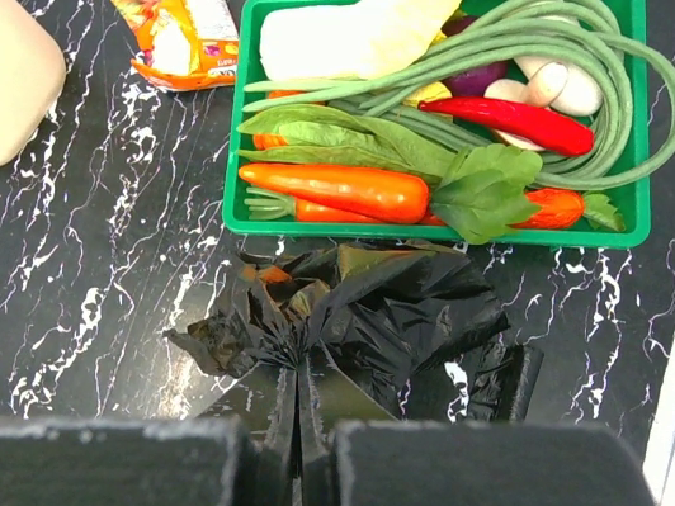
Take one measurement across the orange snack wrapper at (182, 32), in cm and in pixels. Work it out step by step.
True size: about 11.3 cm
Opposite edges: (137, 42), (233, 21)
Apparent size = sqrt((233 - 137)^2 + (42 - 21)^2) = 98 px
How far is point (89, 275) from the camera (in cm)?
55.2
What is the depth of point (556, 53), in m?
0.418
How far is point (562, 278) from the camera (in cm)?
47.5
